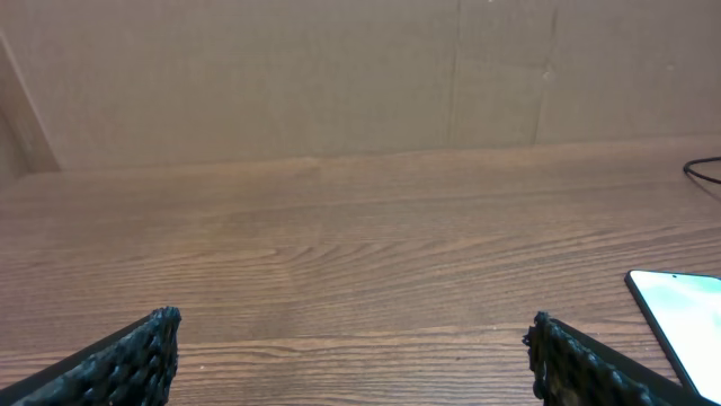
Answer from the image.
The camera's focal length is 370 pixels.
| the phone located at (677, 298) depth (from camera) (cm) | 30.0 |
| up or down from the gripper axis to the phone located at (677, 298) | down |
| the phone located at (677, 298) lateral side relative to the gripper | right |
